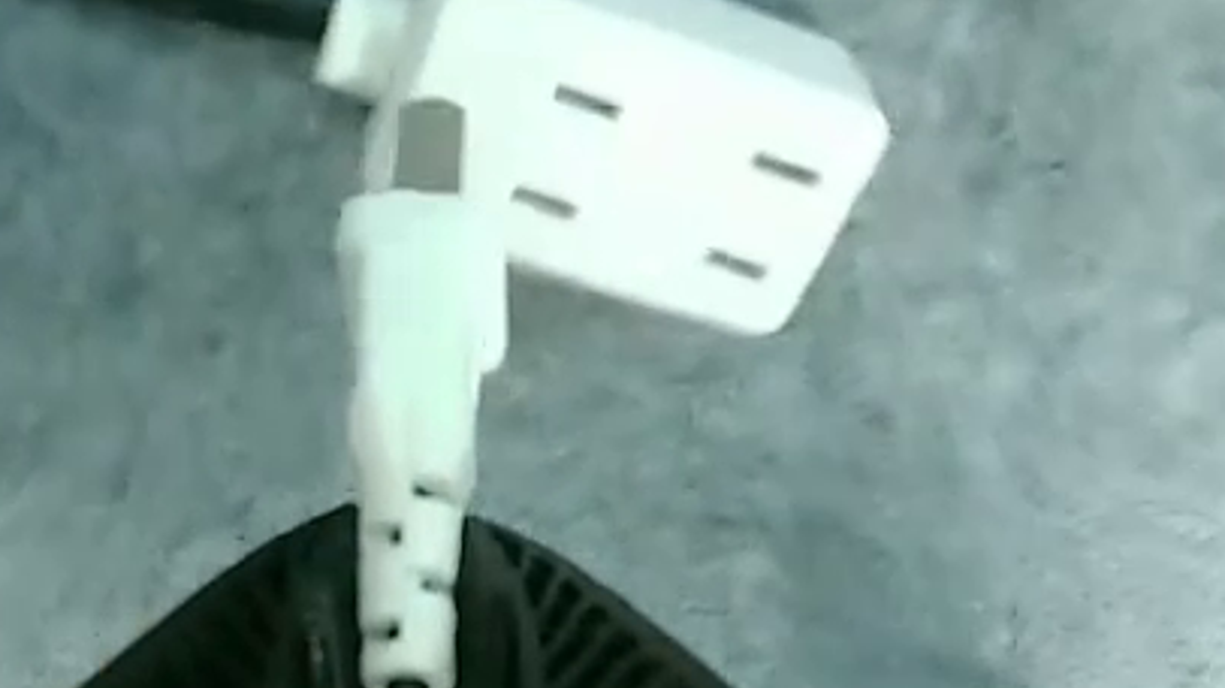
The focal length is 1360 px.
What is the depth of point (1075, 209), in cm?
16.7
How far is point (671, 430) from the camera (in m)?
0.178
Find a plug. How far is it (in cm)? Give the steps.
Pixel: (677, 164)
Edges: (329, 24), (846, 216)
Size in the image = sqrt((846 - 329)^2 + (216 - 24)^2) = 552 px
True size: about 5.6 cm
Depth = focal length * true size / size in the image = 1360 * 5.6 / 552 = 13.8 cm
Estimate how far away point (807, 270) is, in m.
0.145
